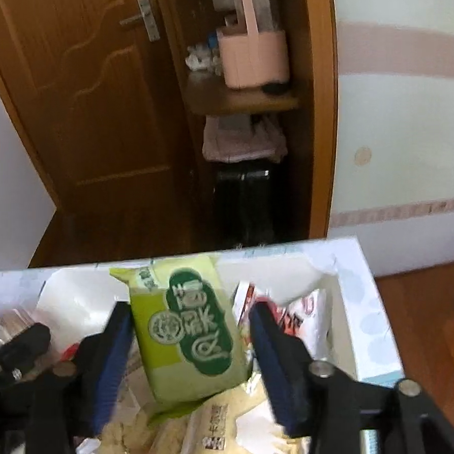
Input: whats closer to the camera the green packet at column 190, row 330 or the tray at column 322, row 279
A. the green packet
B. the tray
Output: A.
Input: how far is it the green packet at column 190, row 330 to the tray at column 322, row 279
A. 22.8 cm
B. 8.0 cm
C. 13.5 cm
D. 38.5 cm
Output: A.
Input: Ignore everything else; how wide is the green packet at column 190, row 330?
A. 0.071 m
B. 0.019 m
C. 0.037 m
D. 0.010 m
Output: C.
